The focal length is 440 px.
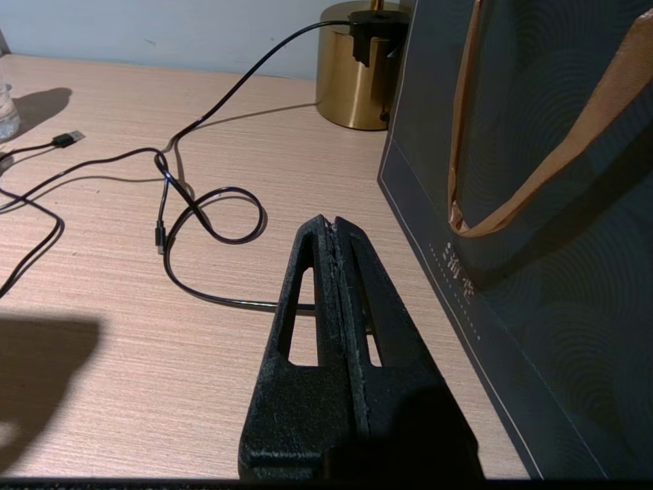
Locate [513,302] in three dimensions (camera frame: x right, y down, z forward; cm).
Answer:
(11.1, 3.5, 26.4)

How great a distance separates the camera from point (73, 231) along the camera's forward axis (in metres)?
0.36

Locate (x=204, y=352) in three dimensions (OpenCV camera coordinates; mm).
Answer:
(-87, 77, 298)

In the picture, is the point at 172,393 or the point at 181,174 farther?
the point at 181,174

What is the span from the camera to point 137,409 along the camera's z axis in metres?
0.27

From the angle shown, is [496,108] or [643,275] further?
[496,108]

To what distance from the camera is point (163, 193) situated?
0.41 m

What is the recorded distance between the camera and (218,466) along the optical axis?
248 millimetres

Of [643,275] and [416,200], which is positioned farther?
[416,200]

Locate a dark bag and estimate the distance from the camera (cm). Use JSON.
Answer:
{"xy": [570, 239], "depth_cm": 21.3}

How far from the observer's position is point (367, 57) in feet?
1.49

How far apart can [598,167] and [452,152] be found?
0.08 metres

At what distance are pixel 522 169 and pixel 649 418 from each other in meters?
0.13

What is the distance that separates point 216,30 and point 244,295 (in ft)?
1.32

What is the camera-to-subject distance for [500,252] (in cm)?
26.7

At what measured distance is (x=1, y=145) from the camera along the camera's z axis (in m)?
0.44

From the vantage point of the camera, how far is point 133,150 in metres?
0.45

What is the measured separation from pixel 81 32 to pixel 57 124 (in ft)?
0.59
